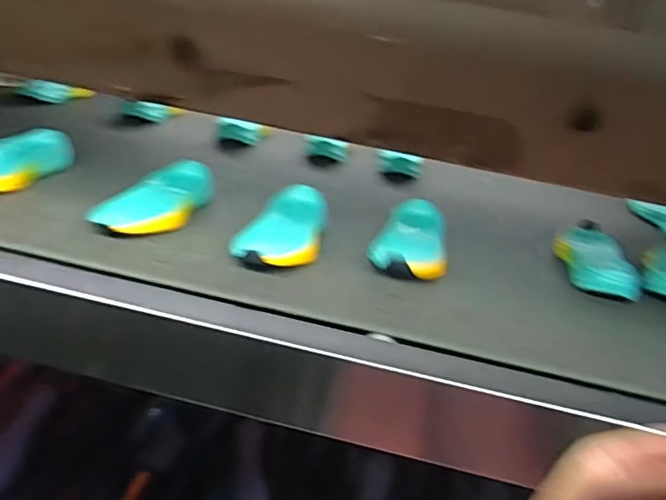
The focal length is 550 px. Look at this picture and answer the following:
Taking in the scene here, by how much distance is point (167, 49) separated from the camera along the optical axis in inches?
11.92

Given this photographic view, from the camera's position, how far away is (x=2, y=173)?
71.9cm

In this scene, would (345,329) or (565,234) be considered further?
(565,234)

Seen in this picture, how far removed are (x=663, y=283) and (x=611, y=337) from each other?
0.357 ft

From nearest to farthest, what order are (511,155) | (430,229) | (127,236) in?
(511,155)
(127,236)
(430,229)

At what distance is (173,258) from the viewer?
2.018 ft

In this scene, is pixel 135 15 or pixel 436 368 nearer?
pixel 135 15

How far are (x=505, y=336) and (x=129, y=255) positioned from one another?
0.409 meters

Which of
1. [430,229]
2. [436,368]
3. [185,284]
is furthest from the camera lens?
[430,229]

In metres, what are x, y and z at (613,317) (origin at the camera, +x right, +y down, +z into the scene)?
(0.341, 0.082, 0.656)

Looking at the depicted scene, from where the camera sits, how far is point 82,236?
0.622 metres

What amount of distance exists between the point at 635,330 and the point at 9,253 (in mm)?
697

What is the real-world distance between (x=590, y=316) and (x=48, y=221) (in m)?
0.665

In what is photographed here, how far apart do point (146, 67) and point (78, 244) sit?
0.353 m

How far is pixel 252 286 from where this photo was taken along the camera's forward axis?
0.585m

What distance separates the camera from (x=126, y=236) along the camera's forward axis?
0.635 meters

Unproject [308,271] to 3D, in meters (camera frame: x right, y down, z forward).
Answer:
(-0.028, 0.025, 0.618)

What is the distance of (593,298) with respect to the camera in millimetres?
674

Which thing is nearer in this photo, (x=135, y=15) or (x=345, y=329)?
(x=135, y=15)

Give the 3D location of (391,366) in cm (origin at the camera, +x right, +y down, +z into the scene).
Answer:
(5.3, 10.5, 49.0)

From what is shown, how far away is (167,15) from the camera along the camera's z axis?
309mm

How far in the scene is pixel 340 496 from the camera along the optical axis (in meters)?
0.846

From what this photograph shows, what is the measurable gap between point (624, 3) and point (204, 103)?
243 millimetres
